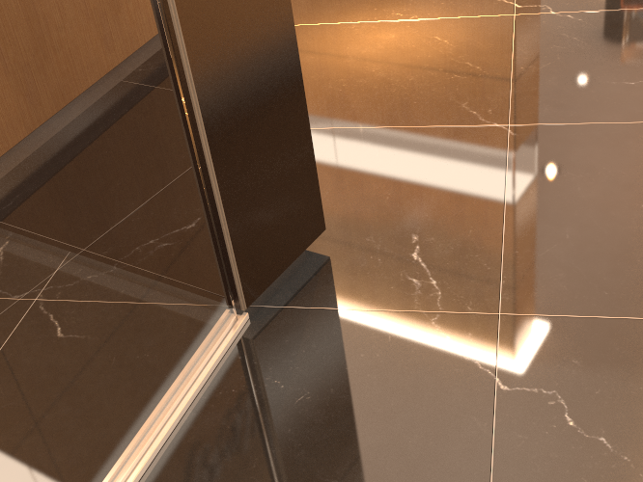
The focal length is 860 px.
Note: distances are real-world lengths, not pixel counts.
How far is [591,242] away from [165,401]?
1234 mm

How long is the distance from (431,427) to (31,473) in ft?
2.78

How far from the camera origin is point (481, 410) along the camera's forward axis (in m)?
1.93

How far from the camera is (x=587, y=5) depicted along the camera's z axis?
3734mm

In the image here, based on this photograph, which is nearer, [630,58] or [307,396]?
[307,396]

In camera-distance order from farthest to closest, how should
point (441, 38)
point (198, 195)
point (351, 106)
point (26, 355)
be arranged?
point (441, 38), point (351, 106), point (198, 195), point (26, 355)

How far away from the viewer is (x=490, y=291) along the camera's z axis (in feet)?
7.42

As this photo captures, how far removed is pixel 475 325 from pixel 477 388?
0.71 feet

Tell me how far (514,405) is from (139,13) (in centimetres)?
117

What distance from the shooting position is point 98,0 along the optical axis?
1589 millimetres

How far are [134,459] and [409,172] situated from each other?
4.42 ft

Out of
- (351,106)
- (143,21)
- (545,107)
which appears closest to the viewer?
(143,21)

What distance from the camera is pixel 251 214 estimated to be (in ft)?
7.11

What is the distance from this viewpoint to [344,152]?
116 inches

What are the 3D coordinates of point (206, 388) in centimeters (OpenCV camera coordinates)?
(-28, 36, 210)

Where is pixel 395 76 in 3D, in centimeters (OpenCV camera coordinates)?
(29, -65, 340)

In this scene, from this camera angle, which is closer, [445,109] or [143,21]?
[143,21]

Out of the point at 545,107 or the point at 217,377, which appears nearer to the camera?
the point at 217,377

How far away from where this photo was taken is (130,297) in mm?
1803

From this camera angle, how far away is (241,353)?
86.3 inches

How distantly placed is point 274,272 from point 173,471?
0.63 metres

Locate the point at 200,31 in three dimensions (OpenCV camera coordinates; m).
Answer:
(-0.26, -0.45, 1.85)

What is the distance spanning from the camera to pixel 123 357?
1803 mm
